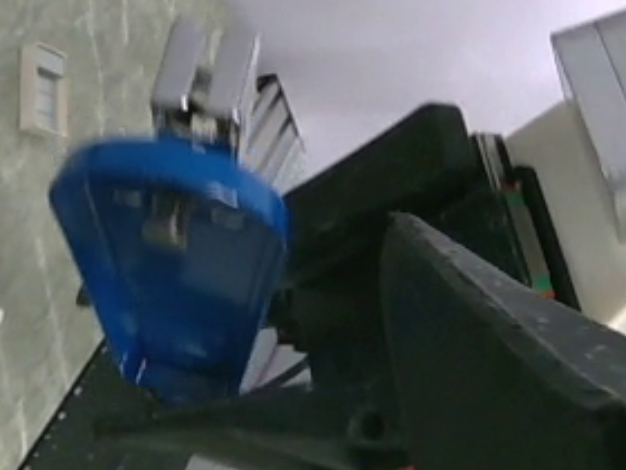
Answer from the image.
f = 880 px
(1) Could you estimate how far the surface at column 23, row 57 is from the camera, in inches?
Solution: The camera is separated from the surface at column 23, row 57 by 20.0 in.
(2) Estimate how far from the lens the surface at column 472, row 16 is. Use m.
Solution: Relative to the camera, the surface at column 472, row 16 sits at a depth of 0.804 m.
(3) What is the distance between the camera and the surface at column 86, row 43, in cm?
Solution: Relative to the camera, the surface at column 86, row 43 sits at a depth of 57.4 cm.
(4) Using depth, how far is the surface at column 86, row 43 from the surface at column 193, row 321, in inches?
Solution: Taking depth into account, the surface at column 86, row 43 and the surface at column 193, row 321 are 17.3 in apart.
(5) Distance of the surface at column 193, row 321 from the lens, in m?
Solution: The camera is separated from the surface at column 193, row 321 by 0.182 m.
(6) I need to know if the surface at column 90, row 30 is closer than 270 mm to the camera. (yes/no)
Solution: no
